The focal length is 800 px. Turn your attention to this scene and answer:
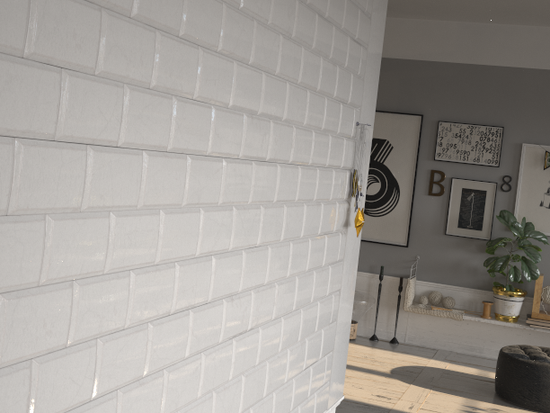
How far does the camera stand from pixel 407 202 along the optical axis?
7.31m

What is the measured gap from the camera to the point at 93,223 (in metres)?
1.46

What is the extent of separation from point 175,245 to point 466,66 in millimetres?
5861

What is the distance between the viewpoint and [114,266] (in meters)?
1.54

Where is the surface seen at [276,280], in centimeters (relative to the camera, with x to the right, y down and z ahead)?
(1, 22, 242)

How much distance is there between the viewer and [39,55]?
4.14 ft

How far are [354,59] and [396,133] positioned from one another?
450 cm

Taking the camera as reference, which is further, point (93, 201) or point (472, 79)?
point (472, 79)

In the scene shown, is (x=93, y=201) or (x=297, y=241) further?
(x=297, y=241)

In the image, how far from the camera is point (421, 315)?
287 inches

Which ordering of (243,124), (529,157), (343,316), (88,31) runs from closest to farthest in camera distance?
(88,31), (243,124), (343,316), (529,157)

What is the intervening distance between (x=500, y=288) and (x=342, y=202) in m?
4.36

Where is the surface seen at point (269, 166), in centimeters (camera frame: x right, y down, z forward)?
(-2, -11, 224)

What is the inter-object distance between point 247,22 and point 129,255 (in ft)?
2.32

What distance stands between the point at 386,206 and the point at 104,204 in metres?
6.05

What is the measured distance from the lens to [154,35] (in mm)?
1568

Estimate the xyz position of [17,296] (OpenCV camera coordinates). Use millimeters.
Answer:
(-403, 141, 1289)

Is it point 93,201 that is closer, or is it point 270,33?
point 93,201

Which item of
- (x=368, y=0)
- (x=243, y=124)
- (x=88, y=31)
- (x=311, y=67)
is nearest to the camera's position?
(x=88, y=31)

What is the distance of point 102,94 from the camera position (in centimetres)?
143

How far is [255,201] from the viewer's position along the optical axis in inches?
85.7

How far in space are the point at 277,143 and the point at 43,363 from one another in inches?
42.3

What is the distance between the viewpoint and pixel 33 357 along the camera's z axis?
4.46 feet
